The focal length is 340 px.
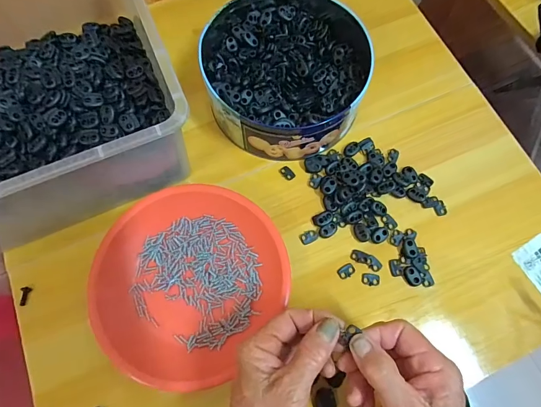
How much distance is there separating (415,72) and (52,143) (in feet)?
1.458

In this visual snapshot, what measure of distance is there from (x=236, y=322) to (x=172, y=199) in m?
0.149

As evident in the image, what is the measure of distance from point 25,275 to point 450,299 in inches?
17.70

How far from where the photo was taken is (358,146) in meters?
0.413

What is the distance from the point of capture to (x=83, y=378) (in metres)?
0.342

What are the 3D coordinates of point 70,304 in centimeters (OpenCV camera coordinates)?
(-20.8, 10.4, 36.3)

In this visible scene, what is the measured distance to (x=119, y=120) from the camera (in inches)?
14.39

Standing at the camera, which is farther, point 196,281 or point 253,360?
point 196,281

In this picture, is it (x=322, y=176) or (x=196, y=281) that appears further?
(x=322, y=176)

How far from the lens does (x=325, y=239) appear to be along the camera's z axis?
15.01 inches

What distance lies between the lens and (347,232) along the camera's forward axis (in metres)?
0.384

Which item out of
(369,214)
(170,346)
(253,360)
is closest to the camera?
(253,360)

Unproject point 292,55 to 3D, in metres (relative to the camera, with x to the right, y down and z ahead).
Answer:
(0.027, -0.185, 0.427)

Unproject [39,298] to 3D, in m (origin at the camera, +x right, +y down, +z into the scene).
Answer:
(-0.238, 0.098, 0.362)

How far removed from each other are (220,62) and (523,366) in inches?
37.67

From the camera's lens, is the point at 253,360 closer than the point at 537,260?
Yes

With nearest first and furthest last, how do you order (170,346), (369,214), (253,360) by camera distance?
(253,360)
(170,346)
(369,214)

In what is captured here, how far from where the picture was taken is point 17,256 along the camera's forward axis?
36.6 centimetres

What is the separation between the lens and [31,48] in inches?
16.84

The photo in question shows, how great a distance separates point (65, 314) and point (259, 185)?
244 mm

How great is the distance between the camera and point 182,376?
328 mm

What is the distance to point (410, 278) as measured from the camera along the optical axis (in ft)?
1.203

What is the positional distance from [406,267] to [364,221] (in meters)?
0.066
